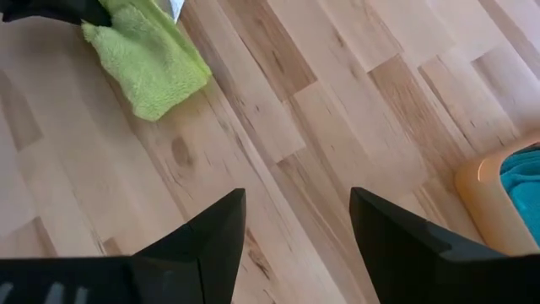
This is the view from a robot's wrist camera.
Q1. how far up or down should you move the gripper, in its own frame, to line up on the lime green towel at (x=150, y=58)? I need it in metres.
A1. up by 0.049 metres

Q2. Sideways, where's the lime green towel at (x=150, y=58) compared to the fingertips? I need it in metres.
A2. left by 0.128 metres

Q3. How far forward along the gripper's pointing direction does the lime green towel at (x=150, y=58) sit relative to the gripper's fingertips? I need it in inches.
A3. 6.9 inches

